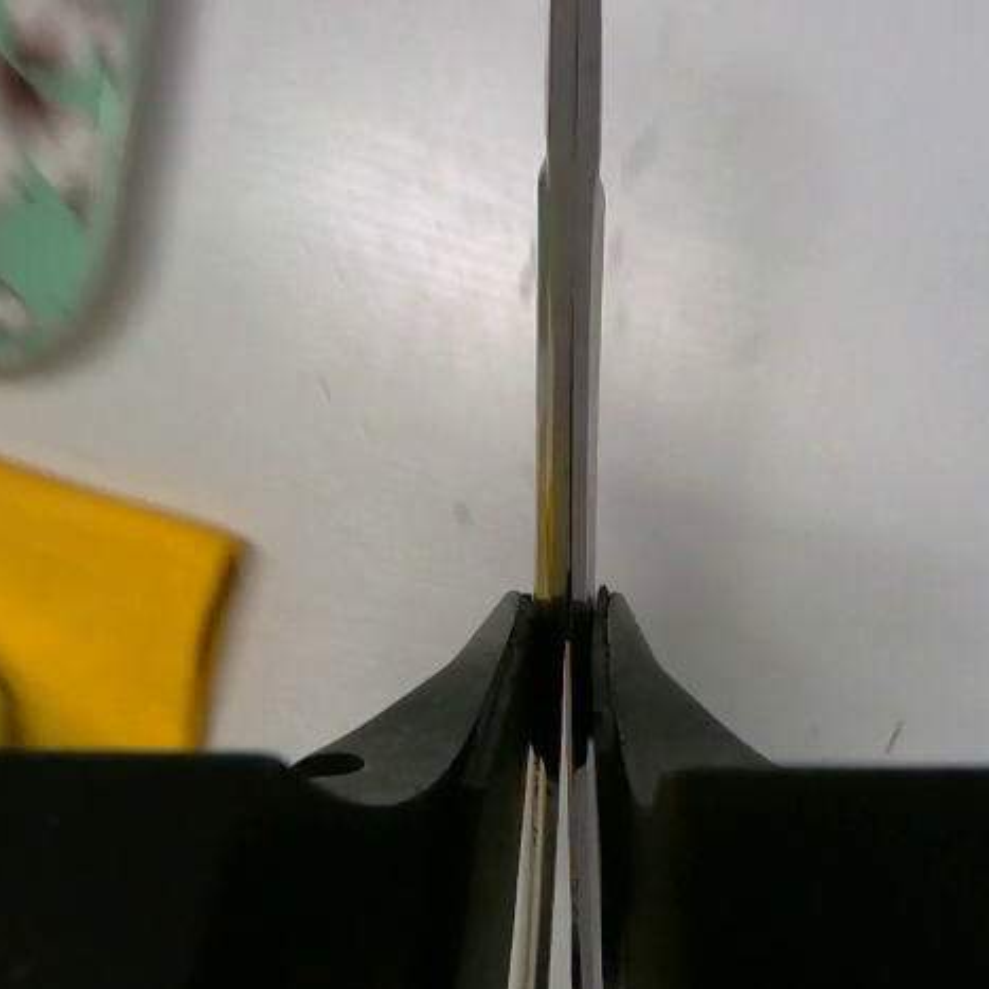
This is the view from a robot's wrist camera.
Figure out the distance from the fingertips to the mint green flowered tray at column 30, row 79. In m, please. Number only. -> 0.207
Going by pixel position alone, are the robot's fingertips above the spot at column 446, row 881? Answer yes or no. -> Yes
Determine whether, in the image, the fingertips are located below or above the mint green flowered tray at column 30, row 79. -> Below
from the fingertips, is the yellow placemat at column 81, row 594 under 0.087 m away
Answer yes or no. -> No
